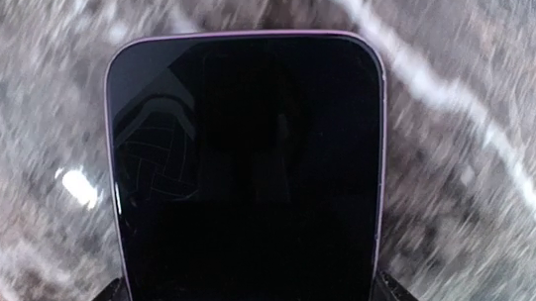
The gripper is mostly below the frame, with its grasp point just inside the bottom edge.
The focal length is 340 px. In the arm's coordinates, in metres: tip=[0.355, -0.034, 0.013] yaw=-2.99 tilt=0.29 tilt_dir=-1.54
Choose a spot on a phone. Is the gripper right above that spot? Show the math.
Phone: pixel (247, 135)
Spot straight below the gripper: (252, 297)
Offset right in the picture: about 0.000 m
Offset up in the picture: about 0.051 m
Picture right, in the arm's axes = (cos(yaw), sin(yaw)) = (cos(-2.99), sin(-2.99)) = (-0.989, -0.151)
Picture up, in the arm's axes = (-sin(yaw), cos(yaw)) = (0.151, -0.989)
Move = offset right * picture right + offset up * picture up = 0.000 * (-0.989, -0.151) + 0.051 * (0.151, -0.989) = (0.008, -0.050) m
Goal = tip + move = (0.355, -0.034) + (0.008, -0.050) = (0.363, -0.084) m
Length of the move = sqrt(0.008^2 + (-0.050)^2) = 0.051 m
Lined up (within 0.02 m)? 0.051 >= 0.02, so no
